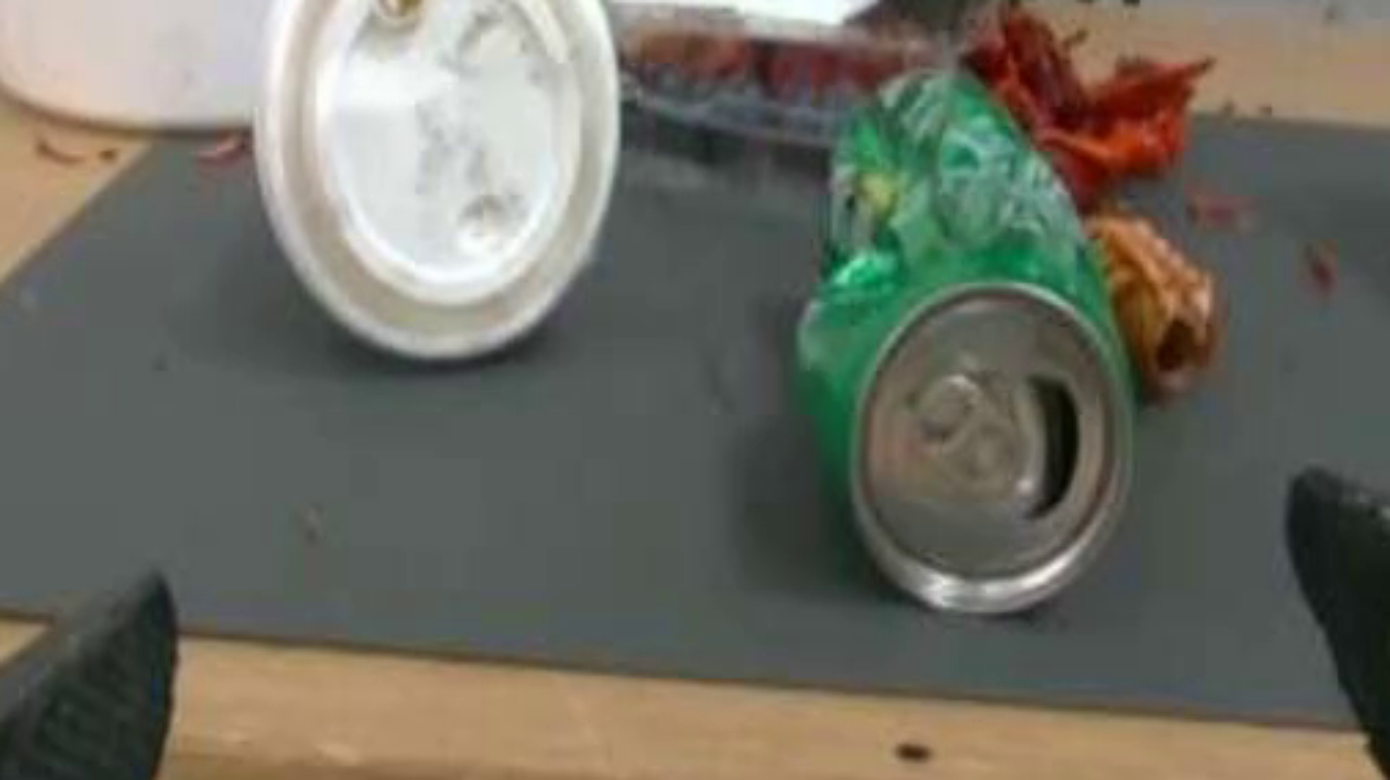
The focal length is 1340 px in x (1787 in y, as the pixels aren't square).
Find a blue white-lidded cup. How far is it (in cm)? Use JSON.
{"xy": [438, 108], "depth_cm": 32.5}
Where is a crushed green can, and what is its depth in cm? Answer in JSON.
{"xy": [954, 366], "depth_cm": 25.5}
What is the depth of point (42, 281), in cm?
38.3
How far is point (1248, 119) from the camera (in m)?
0.60
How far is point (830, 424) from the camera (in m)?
0.27
